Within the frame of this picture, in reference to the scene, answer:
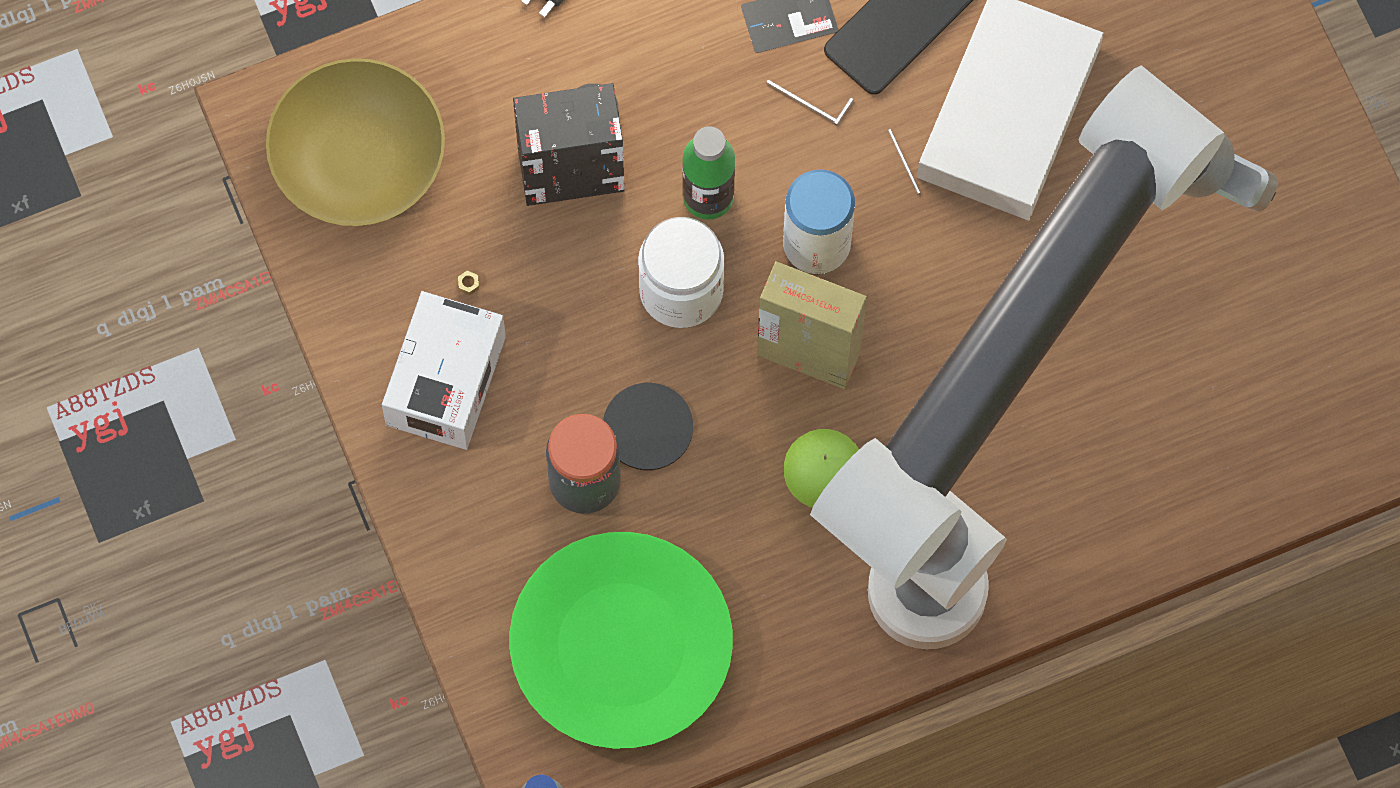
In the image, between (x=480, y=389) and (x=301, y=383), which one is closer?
(x=480, y=389)

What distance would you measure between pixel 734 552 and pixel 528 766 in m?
0.284

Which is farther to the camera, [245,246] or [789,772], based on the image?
[245,246]

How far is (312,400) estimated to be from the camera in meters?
5.017

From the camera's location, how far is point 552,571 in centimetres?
430.1

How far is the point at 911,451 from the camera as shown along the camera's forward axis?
379.0cm

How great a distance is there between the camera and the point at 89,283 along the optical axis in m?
5.057

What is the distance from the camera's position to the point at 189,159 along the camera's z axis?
5.102 meters

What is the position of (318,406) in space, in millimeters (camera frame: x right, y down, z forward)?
(-421, 14, 5015)

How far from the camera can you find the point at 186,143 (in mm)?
5108

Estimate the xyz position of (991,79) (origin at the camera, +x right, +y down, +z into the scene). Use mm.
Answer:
(284, -306, 4428)

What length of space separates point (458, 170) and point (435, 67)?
111mm

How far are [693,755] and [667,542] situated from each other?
20.4 cm

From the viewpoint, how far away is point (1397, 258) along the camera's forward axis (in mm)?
4420

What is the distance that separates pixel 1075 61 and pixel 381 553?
1020 mm

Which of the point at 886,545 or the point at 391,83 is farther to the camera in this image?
the point at 391,83

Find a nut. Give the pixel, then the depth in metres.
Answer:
(471, 288), 4.396 metres

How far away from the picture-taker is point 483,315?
4.327 m
